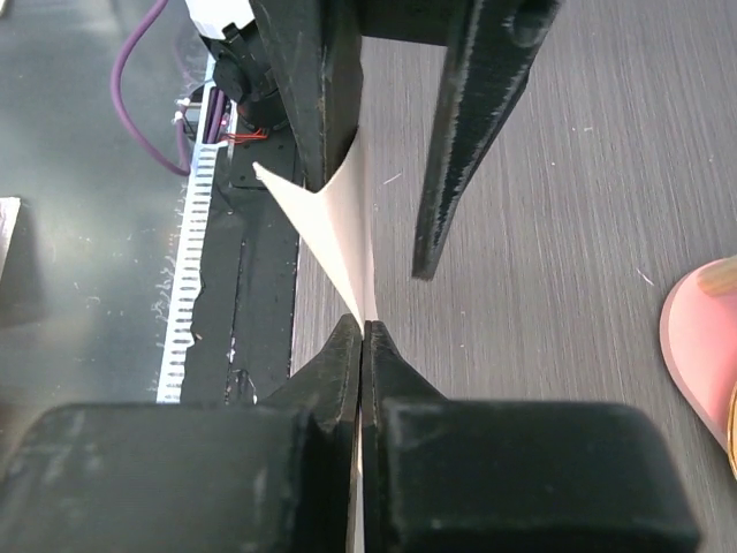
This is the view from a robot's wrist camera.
Q: pixel (648,75) or pixel (32,401) nearer to camera
A: Pixel (32,401).
Q: Find the depth of pixel (278,230).
A: ~49cm.
Q: How far does pixel (303,264) lie from the point of view of this shot?
A: ~48cm.
Q: What depth would a depth sensor at the camera report for pixel (610,338)?
A: ~46cm.
Q: Estimate how far from the lens pixel (191,61) is.
A: ~55cm.
Q: what depth is pixel (15,226) at
A: ~49cm.
Q: Measure pixel (191,61) to pixel (303,264), straight line.
A: ~30cm.
Q: Please give distance of pixel (648,75) from pixel (278,230).
A: ~49cm.
